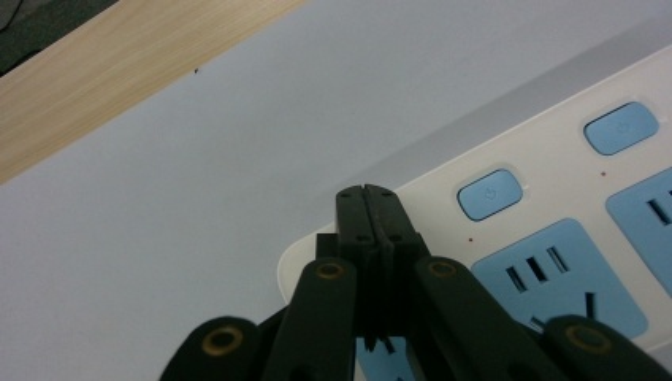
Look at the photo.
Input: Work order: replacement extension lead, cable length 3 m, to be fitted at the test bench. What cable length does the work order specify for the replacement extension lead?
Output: The specified cable length is 3 m.
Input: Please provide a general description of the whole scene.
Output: A black gripper extends from the bottom of the view over one end of a white power strip with blue sockets and blue switch buttons. The strip lies on a plain, pale surface, and a strip of light wood crosses the upper left. A small area of dark flooring is visible in the top left corner.
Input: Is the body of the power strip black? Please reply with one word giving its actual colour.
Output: White.
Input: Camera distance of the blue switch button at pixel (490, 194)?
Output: approximately 10.5cm
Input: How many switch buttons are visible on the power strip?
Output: Two switch buttons.
